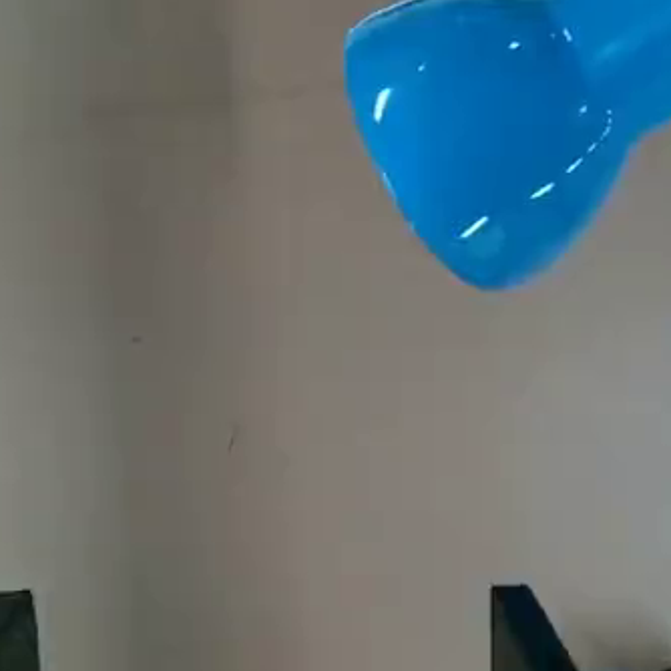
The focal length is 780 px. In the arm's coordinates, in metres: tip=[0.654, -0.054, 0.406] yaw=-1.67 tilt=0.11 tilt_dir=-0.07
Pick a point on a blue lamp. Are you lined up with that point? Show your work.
Blue lamp: pixel (573, 77)
Going straight down, the gripper lands at: (306, 393)
Offset right in the picture ≈ 0.086 m
Offset up in the picture ≈ 0.126 m
Picture right, in the arm's axes = (cos(yaw), sin(yaw)) = (cos(-1.67), sin(-1.67)) = (-0.099, -0.995)
Picture up, in the arm's axes = (-sin(yaw), cos(yaw)) = (0.995, -0.099)
Move = offset right × picture right + offset up × picture up = 0.086 × (-0.099, -0.995) + 0.126 × (0.995, -0.099) = (0.117, -0.098) m
Goal = tip + move = (0.654, -0.054) + (0.117, -0.098) = (0.771, -0.152) m
Distance to move = √(0.117² + (-0.098)²) = 0.153 m
Lined up (within 0.02 m)? 0.153 ≥ 0.02, so no
